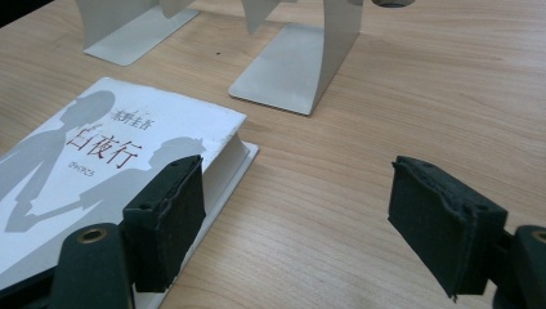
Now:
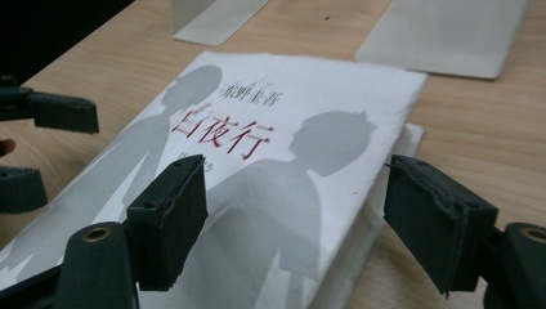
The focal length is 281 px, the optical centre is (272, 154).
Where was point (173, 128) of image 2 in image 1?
[68, 141]
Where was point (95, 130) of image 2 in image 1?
out of view
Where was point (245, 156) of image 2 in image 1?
[118, 166]
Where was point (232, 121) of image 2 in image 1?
[115, 139]
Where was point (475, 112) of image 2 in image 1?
[293, 138]
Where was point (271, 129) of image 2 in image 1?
[140, 147]
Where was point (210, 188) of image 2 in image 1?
[90, 188]
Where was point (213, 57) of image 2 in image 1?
[111, 83]
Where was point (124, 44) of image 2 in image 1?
[30, 50]
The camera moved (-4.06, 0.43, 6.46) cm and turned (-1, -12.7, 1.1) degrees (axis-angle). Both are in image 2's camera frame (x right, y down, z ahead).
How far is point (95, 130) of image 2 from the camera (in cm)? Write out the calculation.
Match in image 1: out of view, so can't triangulate
Depth ~ 19.9 cm
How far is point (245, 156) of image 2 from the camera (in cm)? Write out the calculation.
Match in image 1: (118, 166)
Lens distortion: small
Corrected for the turn = (118, 166) rotated by (1, 12.7, -1.1) degrees = (192, 162)
Disparity in x = 192 - 245 = -53 px
Pixels from centre = 192 - 272 = -80 px
Depth = (focal length * move right - pixels from centre * move ahead) / disparity = (281 * (-4.06) - (-80) * 6.46) / (-53) = (-1140.86 - (-516.8)) / (-53) = -624.06 / (-53) = 11.8 cm
